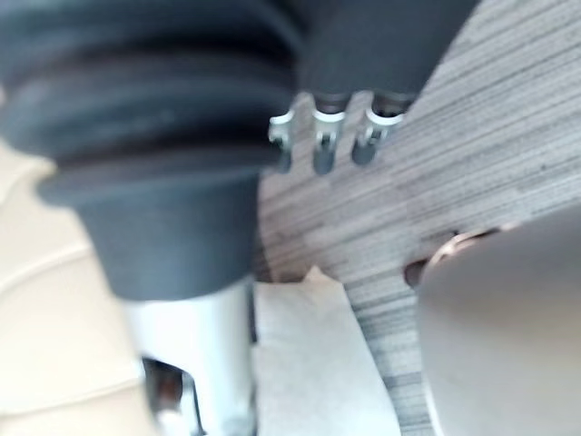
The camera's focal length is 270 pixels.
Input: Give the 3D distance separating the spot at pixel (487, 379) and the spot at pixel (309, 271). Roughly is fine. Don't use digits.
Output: five hundred one millimetres
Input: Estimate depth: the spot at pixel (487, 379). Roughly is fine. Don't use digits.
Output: one hundred thirty-eight millimetres
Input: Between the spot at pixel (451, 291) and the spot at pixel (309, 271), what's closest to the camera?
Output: the spot at pixel (451, 291)
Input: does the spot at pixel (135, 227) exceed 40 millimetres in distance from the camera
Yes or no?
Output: yes
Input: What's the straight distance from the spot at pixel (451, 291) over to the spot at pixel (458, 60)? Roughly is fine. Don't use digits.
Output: six hundred forty millimetres
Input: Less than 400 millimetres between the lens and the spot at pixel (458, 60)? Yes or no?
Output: no
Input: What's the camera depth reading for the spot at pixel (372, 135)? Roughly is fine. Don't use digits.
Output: one hundred thirty-four millimetres
